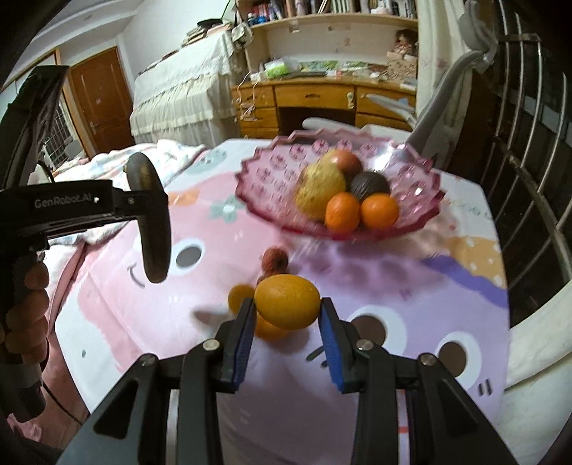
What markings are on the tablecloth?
It has dark round spots with pale rings around them, among patches of colour.
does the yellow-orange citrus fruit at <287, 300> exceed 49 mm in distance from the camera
yep
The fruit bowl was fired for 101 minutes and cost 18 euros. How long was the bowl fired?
101 minutes
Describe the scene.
A table with a colourful cloth holds a wide bowl of fruit, with a few more fruits lying in front of it. Black gripper jaws reach in from the bottom around an orange fruit, while another black device at the left holds a long dark item. Behind the table are a wooden cabinet, shelves and a door.
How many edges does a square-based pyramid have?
Eight edges
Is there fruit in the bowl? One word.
Yes
